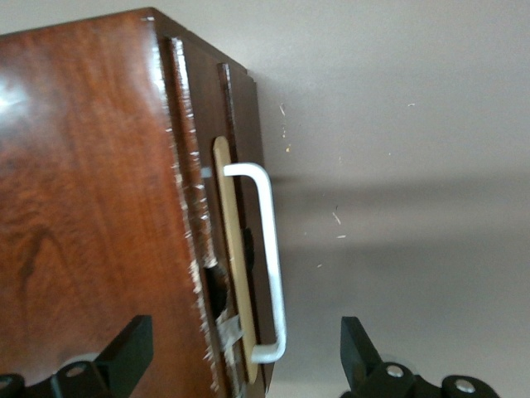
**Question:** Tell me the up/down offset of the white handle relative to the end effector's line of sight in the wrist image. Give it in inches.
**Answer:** Down by 2.6 inches

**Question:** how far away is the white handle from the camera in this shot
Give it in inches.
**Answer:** 10.1 inches

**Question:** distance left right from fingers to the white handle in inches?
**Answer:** Right by 0.4 inches

